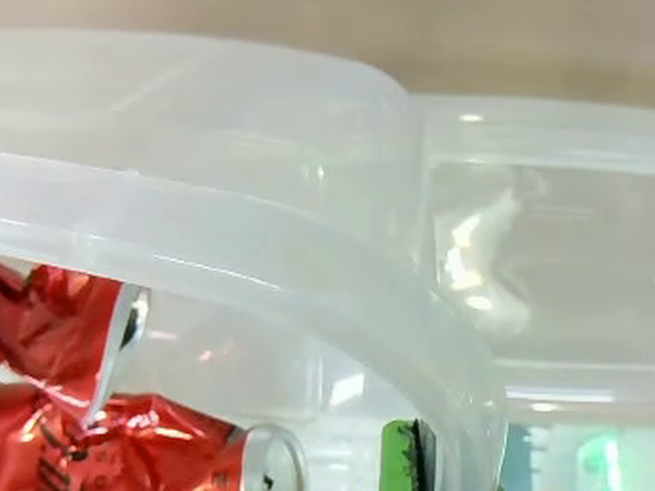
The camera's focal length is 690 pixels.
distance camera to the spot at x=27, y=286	16.9 centimeters
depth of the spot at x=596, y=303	32.4 centimeters
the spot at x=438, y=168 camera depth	30.0 centimeters
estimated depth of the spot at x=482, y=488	11.0 centimeters
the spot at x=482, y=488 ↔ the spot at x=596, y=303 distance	24.0 centimeters
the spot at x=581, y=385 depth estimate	35.2 centimeters
